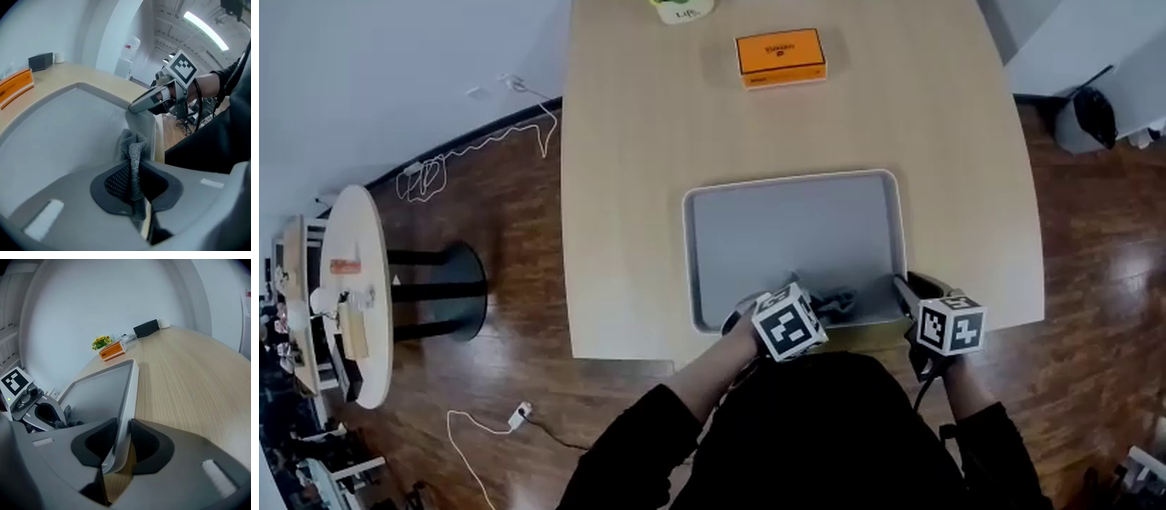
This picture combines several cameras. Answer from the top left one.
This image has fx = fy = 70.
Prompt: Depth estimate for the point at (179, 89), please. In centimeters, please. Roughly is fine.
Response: It's 12 cm away.

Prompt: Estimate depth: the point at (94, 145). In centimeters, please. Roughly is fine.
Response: Looks like 12 cm.

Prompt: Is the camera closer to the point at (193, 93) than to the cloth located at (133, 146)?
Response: No.

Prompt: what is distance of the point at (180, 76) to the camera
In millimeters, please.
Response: It's about 111 mm away.

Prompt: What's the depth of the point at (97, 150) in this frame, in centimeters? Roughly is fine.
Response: The point at (97, 150) sits about 11 cm away.

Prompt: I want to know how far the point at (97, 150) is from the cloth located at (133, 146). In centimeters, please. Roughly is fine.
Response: They're about 6 cm apart.

